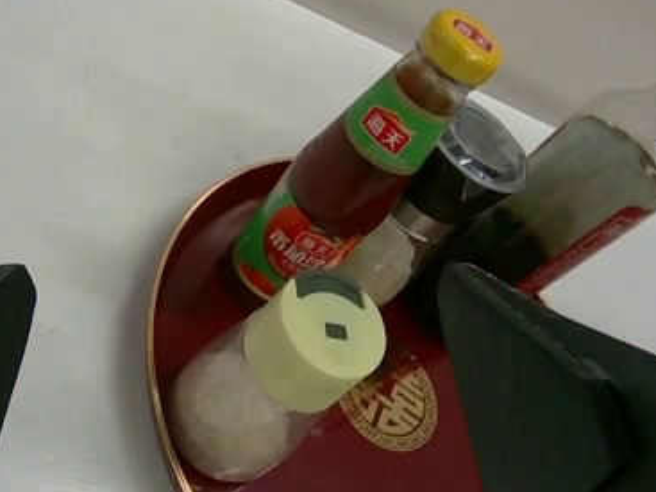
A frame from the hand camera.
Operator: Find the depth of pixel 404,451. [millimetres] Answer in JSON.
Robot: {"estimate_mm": 390}
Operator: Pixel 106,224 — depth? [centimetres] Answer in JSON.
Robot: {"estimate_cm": 36.9}
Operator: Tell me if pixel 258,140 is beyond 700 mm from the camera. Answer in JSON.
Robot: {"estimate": false}
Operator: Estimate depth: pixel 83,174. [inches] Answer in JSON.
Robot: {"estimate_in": 14.9}
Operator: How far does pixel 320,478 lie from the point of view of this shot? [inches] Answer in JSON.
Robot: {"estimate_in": 13.9}
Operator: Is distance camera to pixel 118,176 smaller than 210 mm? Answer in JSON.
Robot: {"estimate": false}
